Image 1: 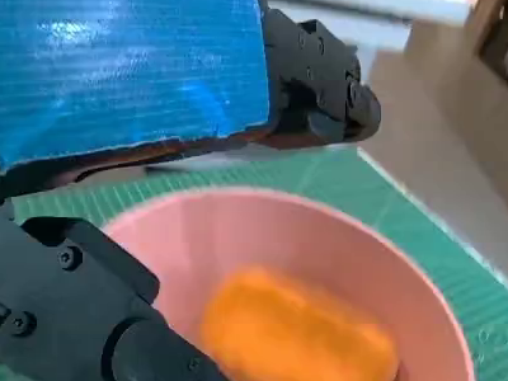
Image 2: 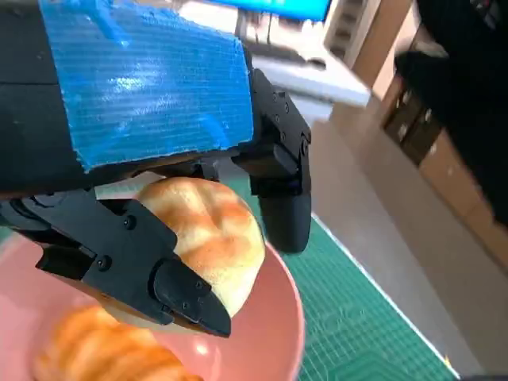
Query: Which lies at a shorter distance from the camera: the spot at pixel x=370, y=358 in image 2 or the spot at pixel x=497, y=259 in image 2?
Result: spot at pixel x=370, y=358 in image 2
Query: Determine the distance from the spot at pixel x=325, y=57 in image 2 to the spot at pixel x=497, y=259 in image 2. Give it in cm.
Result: 169.4
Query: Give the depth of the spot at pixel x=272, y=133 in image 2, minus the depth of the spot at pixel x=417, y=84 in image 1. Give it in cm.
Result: -277.3
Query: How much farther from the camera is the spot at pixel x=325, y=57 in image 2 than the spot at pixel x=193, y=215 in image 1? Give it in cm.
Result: 112.8
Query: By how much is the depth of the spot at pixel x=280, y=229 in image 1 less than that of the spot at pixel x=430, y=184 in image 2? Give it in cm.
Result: 230.8
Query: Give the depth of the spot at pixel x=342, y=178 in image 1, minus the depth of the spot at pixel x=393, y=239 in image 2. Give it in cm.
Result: -134.0
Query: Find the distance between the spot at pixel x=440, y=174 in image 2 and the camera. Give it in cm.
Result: 253.1
